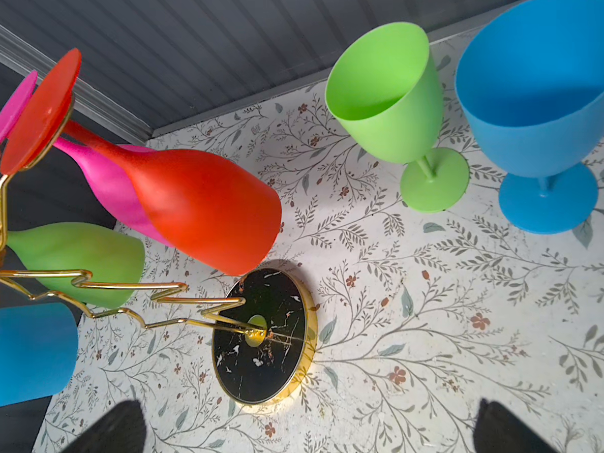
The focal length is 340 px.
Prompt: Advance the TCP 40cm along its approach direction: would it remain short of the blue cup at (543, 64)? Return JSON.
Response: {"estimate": false}

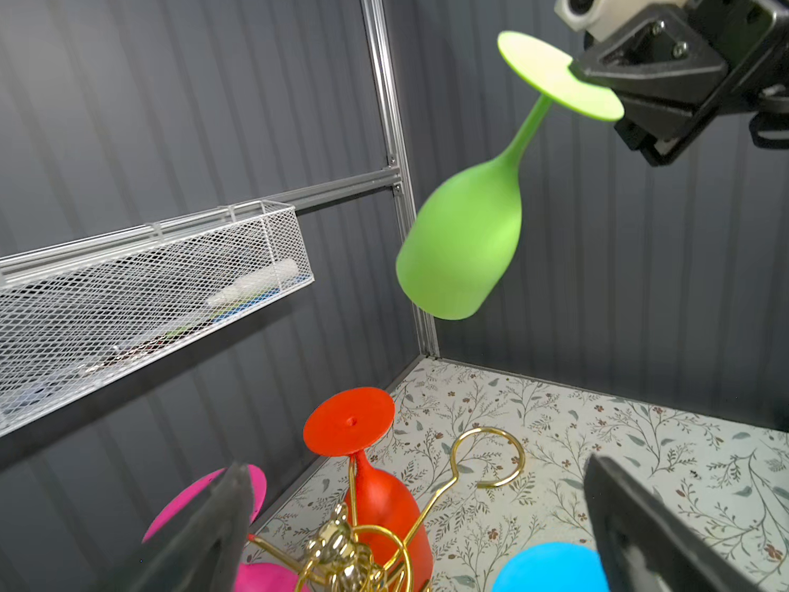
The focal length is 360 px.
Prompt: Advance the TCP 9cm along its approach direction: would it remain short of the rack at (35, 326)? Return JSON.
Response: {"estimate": true}

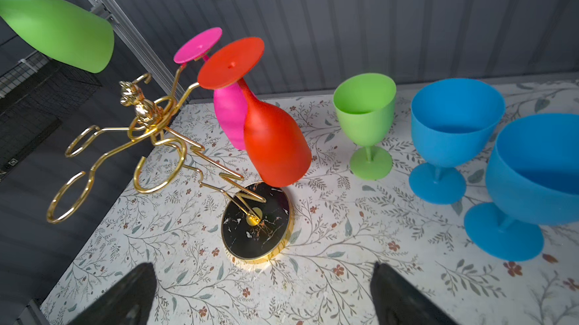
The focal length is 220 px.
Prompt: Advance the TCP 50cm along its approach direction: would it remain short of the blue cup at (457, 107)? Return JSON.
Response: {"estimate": false}

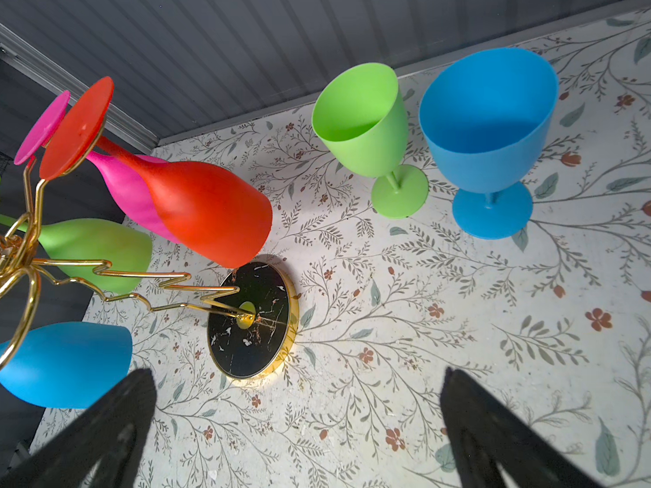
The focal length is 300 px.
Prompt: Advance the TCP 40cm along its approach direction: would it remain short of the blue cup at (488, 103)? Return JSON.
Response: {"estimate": false}

